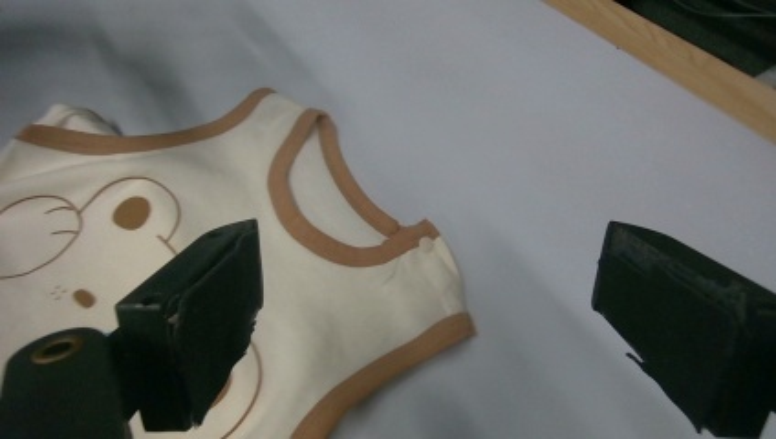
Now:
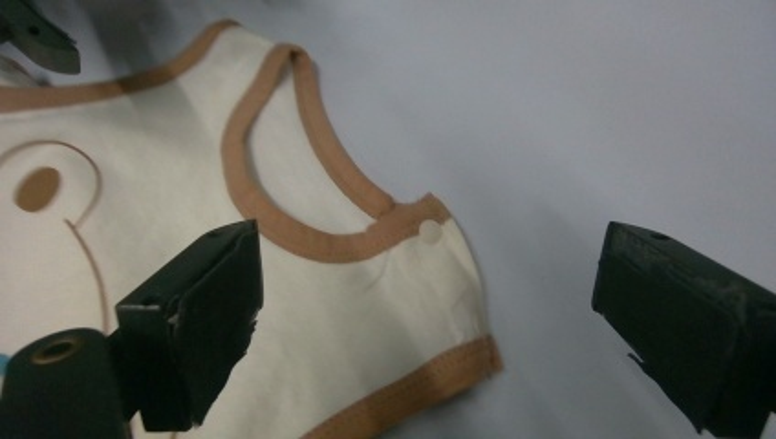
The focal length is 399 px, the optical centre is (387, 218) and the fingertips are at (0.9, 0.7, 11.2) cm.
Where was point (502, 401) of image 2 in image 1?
[475, 356]
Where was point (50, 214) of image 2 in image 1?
[146, 232]
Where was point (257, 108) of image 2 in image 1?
[292, 155]
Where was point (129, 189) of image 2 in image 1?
[201, 214]
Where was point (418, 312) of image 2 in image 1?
[419, 298]
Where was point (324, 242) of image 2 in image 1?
[351, 252]
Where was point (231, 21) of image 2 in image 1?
[270, 89]
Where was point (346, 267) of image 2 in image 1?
[368, 269]
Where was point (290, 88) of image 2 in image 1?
[316, 141]
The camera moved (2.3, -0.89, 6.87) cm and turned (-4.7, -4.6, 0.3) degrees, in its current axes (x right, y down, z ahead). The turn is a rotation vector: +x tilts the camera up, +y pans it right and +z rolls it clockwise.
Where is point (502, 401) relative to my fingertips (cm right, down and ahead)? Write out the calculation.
In image 1: (475, 356)
Lens distortion: small
Corrected for the turn = (475, 356) rotated by (4.7, 4.6, -0.3) degrees = (507, 322)
Shift in y = 322 − 401 = -79 px
Pixels from centre = 322 − 218 = 104 px
Depth = (focal length × move down − pixels from centre × move ahead) ÷ shift = (399 × (-0.89) − 104 × 6.87) ÷ (-79) = (-355.11 − 714.48) ÷ (-79) = -1069.59 ÷ (-79) = 13.5 cm
Right of the camera = (x − centre x) × depth ÷ focal length = (502 − 387) × 13.5 ÷ 399 = 3.9 cm
Down from the camera = (y − centre y) × depth ÷ focal length = (401 − 218) × 13.5 ÷ 399 = 6.2 cm
From the fingertips = (right, down, depth) − fingertips = (3.9, 6.2, 13.5) − (0.9, 0.7, 11.2) = (3.0, 5.5, 2.3) cm
If I closed now, would that point be between the fingertips? no
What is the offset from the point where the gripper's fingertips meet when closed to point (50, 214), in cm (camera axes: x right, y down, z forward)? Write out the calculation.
In image 1: (146, 232)
Lens distortion: small
Corrected for the turn = (146, 232) rotated by (4.7, 4.6, -0.3) degrees = (188, 200)
Shift in x = 188 − 50 = 138 px
Pixels from centre = 188 − 387 = -199 px
Depth = (focal length × move right − pixels from centre × move ahead) ÷ shift = (399 × 2.3 − (-199) × 6.87) ÷ 138 = (917.7 − (-1367.13)) ÷ 138 = 2284.83 ÷ 138 = 16.6 cm
Right of the camera ≈ -14.2 cm
Down from the camera ≈ -0.2 cm
From the fingertips = (right, down, depth) − fingertips = (-14.2, -0.2, 16.6) − (0.9, 0.7, 11.2) = (-15.1, -0.9, 5.4) cm
If I closed now, would that point be between the fingertips? no
